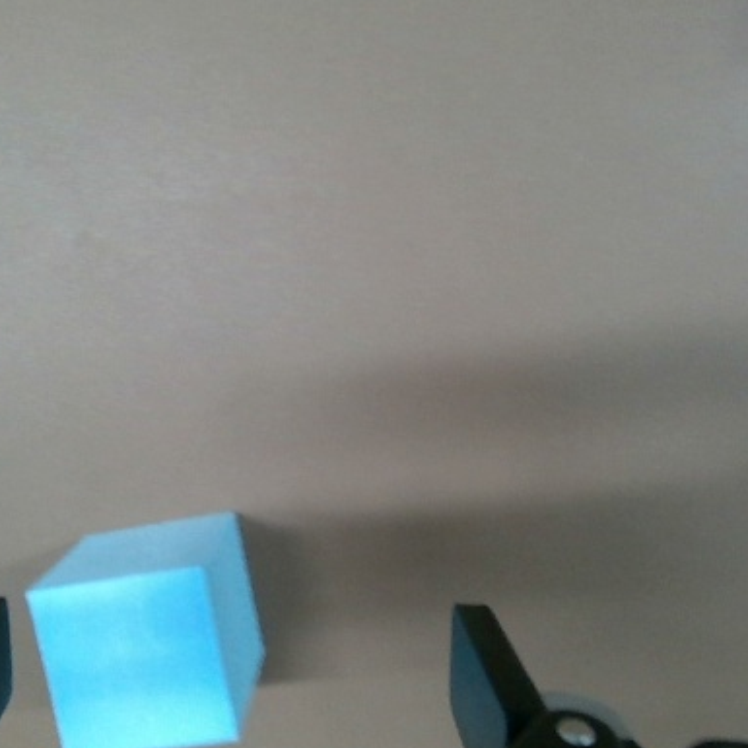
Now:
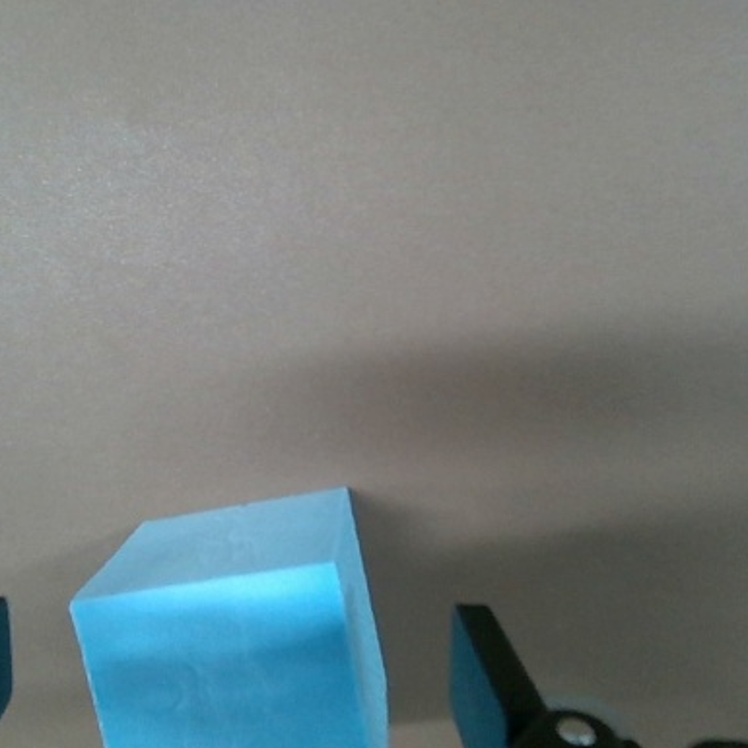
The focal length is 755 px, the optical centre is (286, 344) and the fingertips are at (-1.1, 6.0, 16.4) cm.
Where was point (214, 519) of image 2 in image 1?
[136, 533]
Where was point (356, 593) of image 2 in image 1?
[228, 586]
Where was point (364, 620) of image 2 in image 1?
[236, 605]
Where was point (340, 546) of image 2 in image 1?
[219, 553]
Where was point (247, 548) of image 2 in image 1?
[153, 556]
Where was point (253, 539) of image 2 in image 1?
[158, 549]
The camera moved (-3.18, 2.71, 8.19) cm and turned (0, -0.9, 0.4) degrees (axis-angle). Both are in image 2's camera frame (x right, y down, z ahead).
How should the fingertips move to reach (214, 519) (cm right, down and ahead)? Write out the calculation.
Match in image 1: (136, 533)
Lens distortion: small
Corrected for the turn = (136, 533) rotated by (0, 0.9, -0.4) degrees = (150, 533)
Parallax in x = 150 - 214 = -64 px
Pixels from centre = 150 - 286 = -136 px
Depth = (focal length * move right - pixels from centre * move ahead) / parallax = (755 * (-3.18) - (-136) * 8.19) / (-64) = (-2400.9 - (-1113.84)) / (-64) = -1287.06 / (-64) = 20.1 cm
Right of the camera = (x - centre x) * depth / focal length = (214 - 286) * 20.1 / 755 = -1.9 cm
Down from the camera = (y - centre y) * depth / focal length = (519 - 344) * 20.1 / 755 = 4.7 cm
From the fingertips = (right, down, depth) - fingertips = (-1.9, 4.7, 20.1) - (-1.1, 6.0, 16.4) = (-0.8, -1.3, 3.7) cm
Would closing now pinch that exact spot? no
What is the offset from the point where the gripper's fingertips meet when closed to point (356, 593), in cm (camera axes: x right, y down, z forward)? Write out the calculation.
Match in image 1: (228, 586)
Lens distortion: small
Corrected for the turn = (228, 586) rotated by (0, 0.9, -0.4) degrees = (242, 586)
Parallax in x = 242 - 356 = -114 px
Pixels from centre = 242 - 286 = -44 px
Depth = (focal length * move right - pixels from centre * move ahead) / parallax = (755 * (-3.18) - (-44) * 8.19) / (-114) = (-2400.9 - (-360.36)) / (-114) = -2040.54 / (-114) = 17.9 cm
Right of the camera = (x - centre x) * depth / focal length = (356 - 286) * 17.9 / 755 = 1.7 cm
Down from the camera = (y - centre y) * depth / focal length = (593 - 344) * 17.9 / 755 = 5.9 cm
From the fingertips = (right, down, depth) - fingertips = (1.7, 5.9, 17.9) - (-1.1, 6.0, 16.4) = (2.8, -0.1, 1.5) cm
Would closing now pinch that exact spot? maybe
